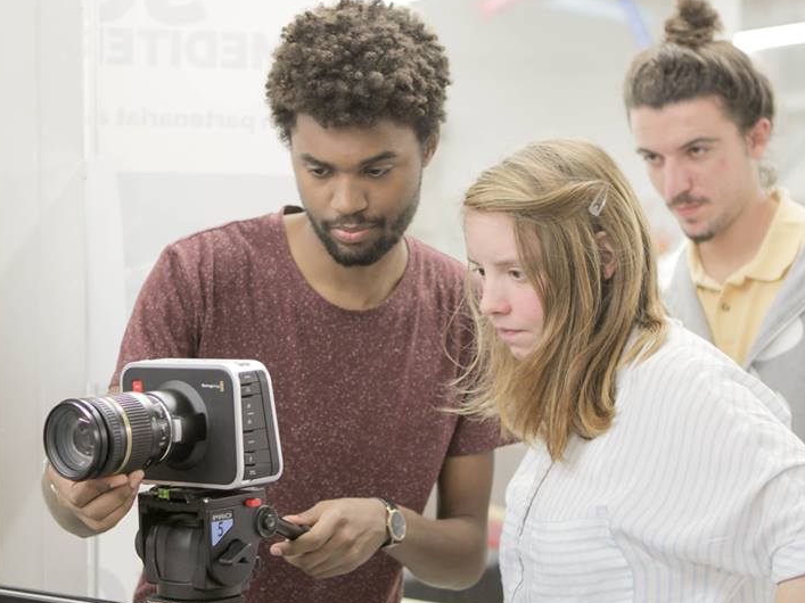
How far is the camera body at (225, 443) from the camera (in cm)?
111.5
